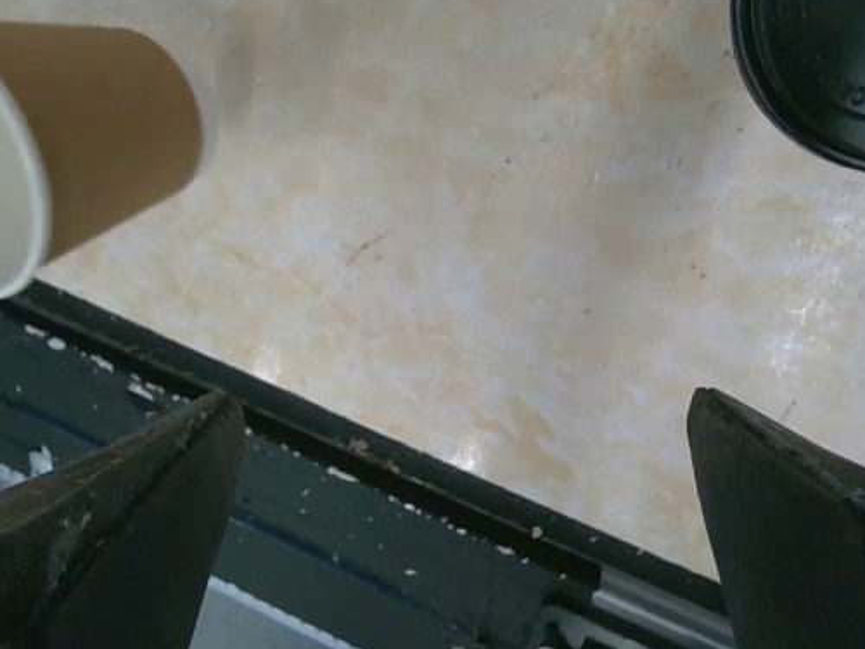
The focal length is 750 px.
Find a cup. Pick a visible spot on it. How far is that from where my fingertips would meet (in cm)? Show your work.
Where the fingertips would meet: at (465, 403), depth ≈ 14.9 cm
Cup: at (33, 130), depth ≈ 20.6 cm
Forward = object depth − fingertip depth = 20.6 − 14.9 = 5.7 cm
Right of the fingertips ≈ -12.1 cm
Down from the fingertips ≈ -6.7 cm
Straight-line distance = √(forward² + right² + down²) = √(5.7² + (-12.1)² + (-6.7)²) = 15.0 cm
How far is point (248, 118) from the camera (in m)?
0.340
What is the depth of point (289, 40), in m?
0.319
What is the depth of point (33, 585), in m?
0.078
